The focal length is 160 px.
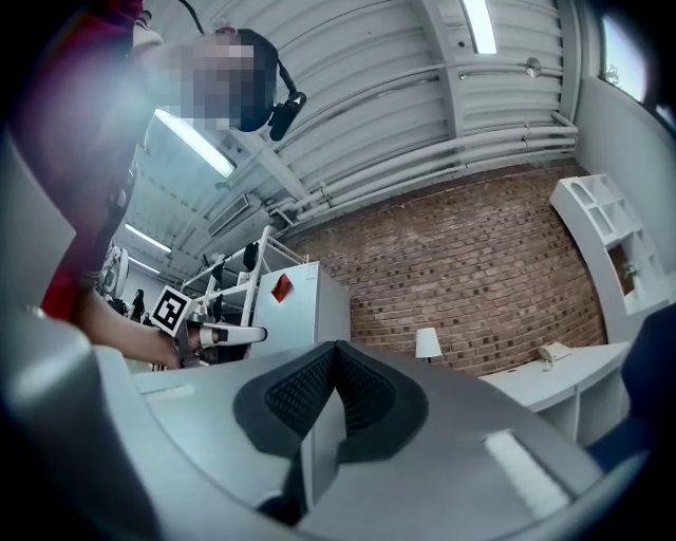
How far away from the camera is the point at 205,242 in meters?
3.009

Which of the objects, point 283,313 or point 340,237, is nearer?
point 283,313

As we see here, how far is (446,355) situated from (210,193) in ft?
11.204

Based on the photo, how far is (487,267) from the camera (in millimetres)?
961

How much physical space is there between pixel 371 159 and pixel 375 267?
4.152 feet

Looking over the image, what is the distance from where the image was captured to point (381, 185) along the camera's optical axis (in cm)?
150.7

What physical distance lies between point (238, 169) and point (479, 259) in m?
2.758

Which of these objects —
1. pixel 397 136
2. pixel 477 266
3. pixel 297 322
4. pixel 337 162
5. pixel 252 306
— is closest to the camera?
pixel 297 322

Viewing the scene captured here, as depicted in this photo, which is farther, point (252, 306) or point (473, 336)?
point (252, 306)

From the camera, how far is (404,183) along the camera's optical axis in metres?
1.461

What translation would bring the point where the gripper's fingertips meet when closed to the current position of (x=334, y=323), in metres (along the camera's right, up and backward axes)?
(-0.024, -0.319, -0.898)

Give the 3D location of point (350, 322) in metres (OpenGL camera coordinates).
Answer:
(0.091, -0.459, -1.264)

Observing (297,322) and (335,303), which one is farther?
(335,303)

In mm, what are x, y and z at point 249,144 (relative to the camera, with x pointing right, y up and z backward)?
(-926, 1273, -1281)

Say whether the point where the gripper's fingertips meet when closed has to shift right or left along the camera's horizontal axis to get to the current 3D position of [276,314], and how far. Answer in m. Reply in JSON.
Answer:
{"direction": "left", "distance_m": 0.381}

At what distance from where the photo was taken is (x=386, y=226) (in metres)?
1.570

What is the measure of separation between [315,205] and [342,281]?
997mm

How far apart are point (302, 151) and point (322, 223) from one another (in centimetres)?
91.8

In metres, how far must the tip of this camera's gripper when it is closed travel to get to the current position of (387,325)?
1.214

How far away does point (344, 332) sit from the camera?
1.129m

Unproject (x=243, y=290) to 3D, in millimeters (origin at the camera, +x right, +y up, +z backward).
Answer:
(-761, -184, -1151)

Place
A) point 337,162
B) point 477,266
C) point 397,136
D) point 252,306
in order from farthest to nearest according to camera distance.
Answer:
point 337,162 → point 397,136 → point 252,306 → point 477,266

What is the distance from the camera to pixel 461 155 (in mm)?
1124

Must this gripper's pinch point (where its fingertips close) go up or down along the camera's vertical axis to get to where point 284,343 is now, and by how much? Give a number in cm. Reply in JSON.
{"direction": "down", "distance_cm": 37.5}

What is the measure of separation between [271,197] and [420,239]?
2.032 m

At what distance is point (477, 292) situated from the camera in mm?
942

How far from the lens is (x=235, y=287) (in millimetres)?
1224
